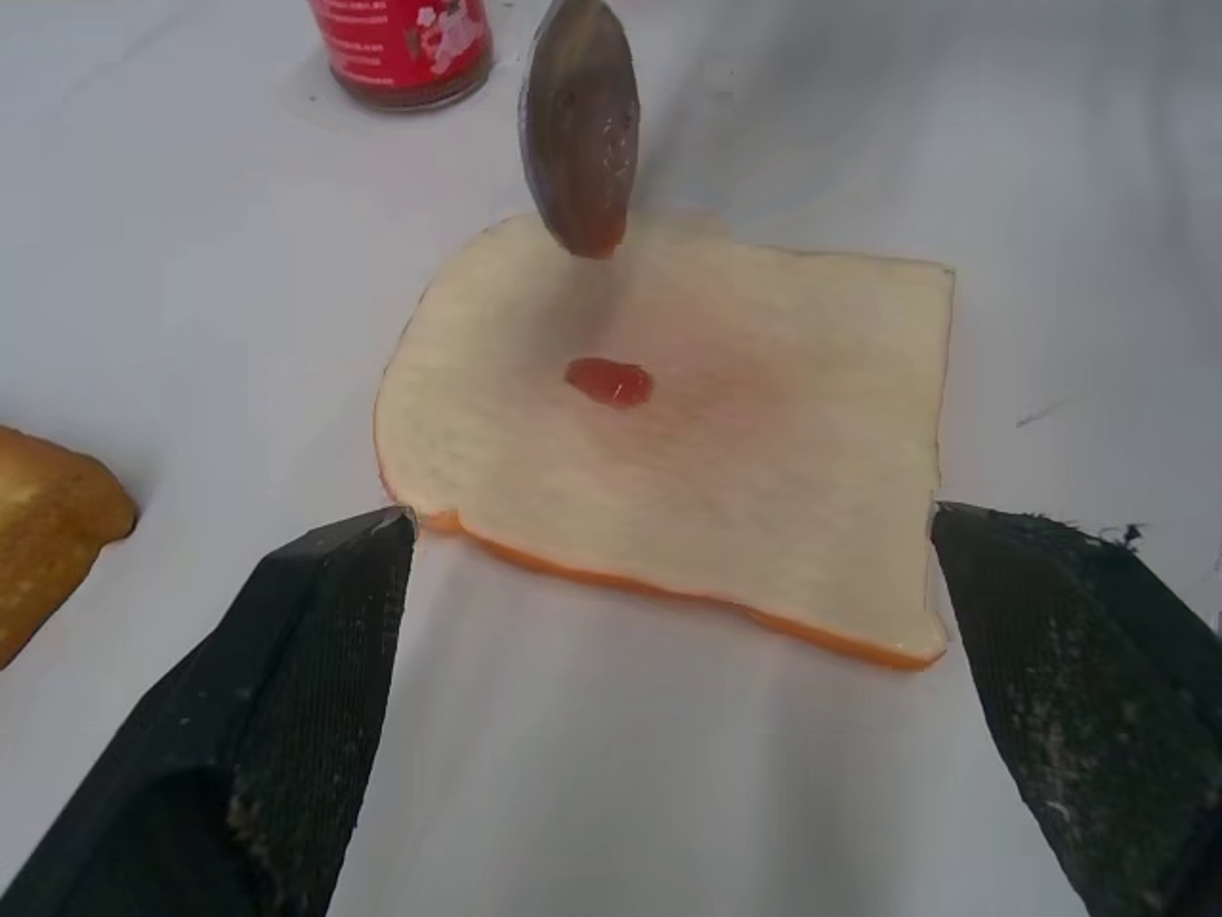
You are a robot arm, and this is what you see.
- Planning a pinch grasp: is the slice seen at (766, 488) narrower than the 60 millimeters finger gap? Reply YES or NO.
- NO
- Tell me the distance between the slice seen at (766, 488) and the jar seen at (401, 56). (in mm) Reply in plain English.
- The straight-line distance between the slice seen at (766, 488) and the jar seen at (401, 56) is 186 millimeters.
